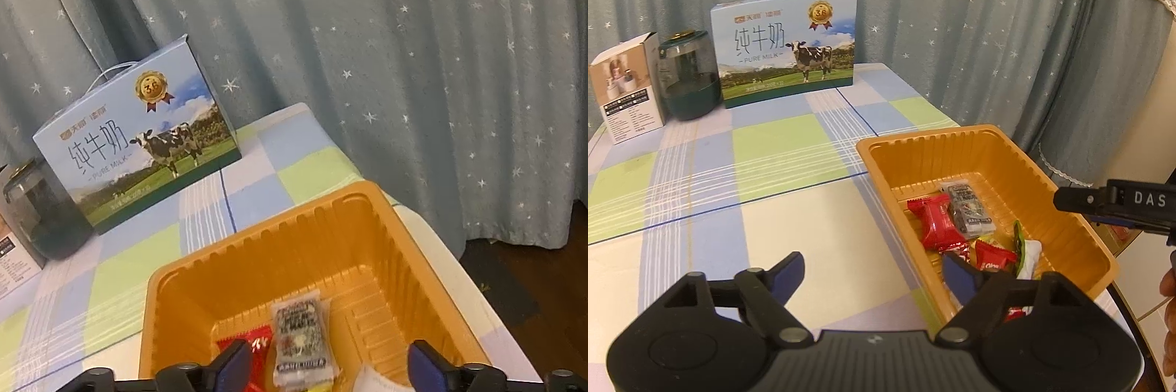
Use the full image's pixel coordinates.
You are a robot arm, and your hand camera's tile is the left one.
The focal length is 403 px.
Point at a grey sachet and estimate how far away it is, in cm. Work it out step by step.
Pixel: (301, 337)
Edges: (275, 348), (328, 339)
Span in pixels = sqrt((328 - 275)^2 + (348 - 339)^2) = 54 px
Actual span: about 4.0 cm
Distance = focal length * actual span / span in pixels = 403 * 4.0 / 54 = 29.9 cm
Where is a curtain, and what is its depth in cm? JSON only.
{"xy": [438, 41], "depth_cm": 83.4}
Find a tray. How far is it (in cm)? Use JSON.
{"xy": [277, 251], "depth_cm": 34.1}
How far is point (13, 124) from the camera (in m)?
0.622
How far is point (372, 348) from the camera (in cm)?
29.5
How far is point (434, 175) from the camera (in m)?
1.024
